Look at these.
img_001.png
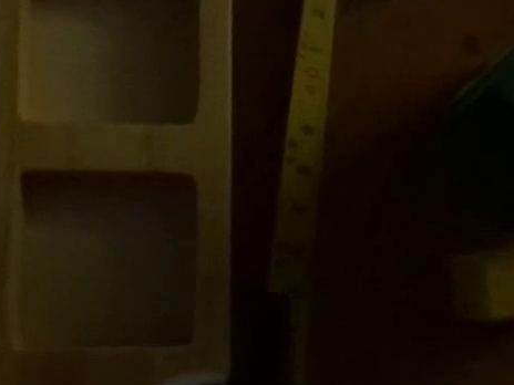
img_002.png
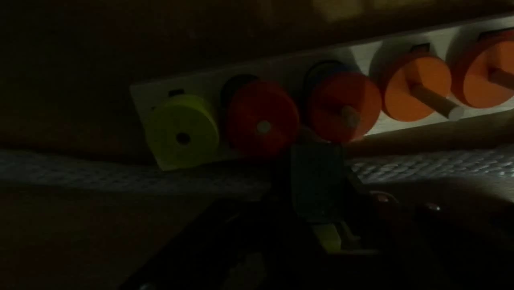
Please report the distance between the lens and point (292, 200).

14.9 centimetres

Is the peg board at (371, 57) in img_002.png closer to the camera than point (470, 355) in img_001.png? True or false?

true

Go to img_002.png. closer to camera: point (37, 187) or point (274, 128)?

point (274, 128)

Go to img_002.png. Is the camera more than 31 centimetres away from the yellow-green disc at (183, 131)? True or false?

false

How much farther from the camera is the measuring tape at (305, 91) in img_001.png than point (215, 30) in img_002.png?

4.8 centimetres

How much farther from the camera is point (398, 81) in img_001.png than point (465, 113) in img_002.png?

3.7 centimetres

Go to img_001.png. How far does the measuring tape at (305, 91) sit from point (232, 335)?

6.3 centimetres

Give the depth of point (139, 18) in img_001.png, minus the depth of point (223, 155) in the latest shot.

2.9 centimetres

